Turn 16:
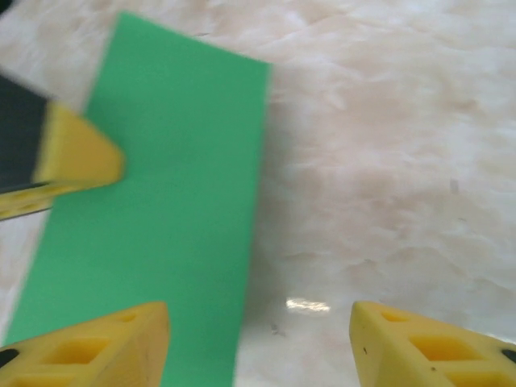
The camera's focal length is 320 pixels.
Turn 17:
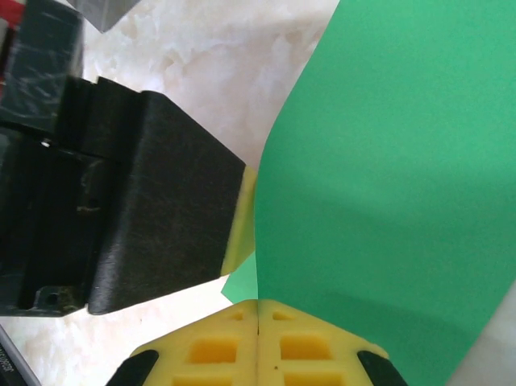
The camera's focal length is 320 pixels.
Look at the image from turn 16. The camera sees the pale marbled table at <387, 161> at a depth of 21.4cm.
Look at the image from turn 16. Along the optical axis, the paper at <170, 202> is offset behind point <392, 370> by 9.2cm.
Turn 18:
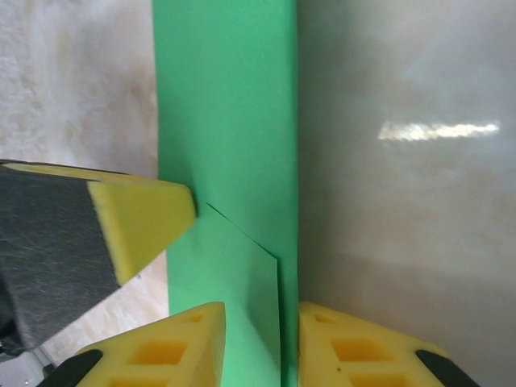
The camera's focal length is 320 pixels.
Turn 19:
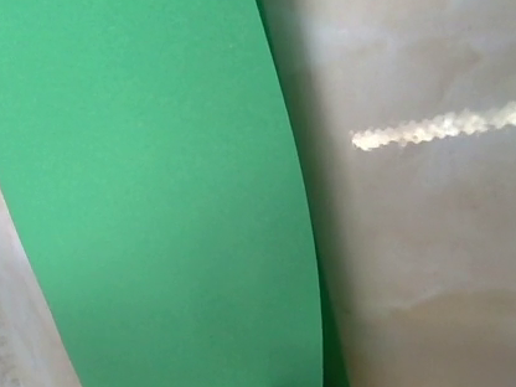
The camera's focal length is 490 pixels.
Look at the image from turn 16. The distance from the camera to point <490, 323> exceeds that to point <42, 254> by 3.4cm.
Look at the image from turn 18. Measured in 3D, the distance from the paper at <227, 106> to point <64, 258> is 6.5cm.
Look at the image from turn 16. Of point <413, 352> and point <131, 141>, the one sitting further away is point <131, 141>.
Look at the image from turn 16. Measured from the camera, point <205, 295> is 15.0cm away.
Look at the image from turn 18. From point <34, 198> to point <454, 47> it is 10.6cm.
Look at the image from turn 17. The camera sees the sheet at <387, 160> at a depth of 12.4cm.
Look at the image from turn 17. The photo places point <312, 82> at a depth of 14.6cm.
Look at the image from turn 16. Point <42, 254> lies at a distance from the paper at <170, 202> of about 5.8cm.
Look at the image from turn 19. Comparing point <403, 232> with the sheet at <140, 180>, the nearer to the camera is point <403, 232>.
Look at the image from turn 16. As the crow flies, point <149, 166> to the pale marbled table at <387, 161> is 15.3cm.
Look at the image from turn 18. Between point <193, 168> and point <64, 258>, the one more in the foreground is point <64, 258>.
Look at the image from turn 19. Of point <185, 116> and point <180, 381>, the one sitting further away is point <180, 381>.
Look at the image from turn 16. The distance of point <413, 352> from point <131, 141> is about 14.9cm.
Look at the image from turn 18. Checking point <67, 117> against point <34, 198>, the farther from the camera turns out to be point <67, 117>.
